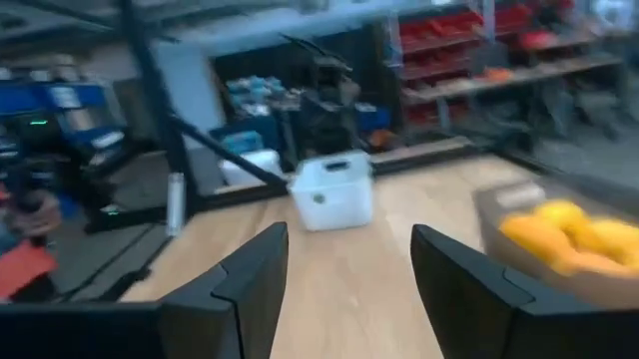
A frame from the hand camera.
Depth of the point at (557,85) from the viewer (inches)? ~140.9 in.
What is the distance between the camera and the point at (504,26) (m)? ~3.819 m.
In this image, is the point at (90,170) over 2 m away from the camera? No.
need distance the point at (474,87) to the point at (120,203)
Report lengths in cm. ~364.2 cm.
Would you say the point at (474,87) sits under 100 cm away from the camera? No.
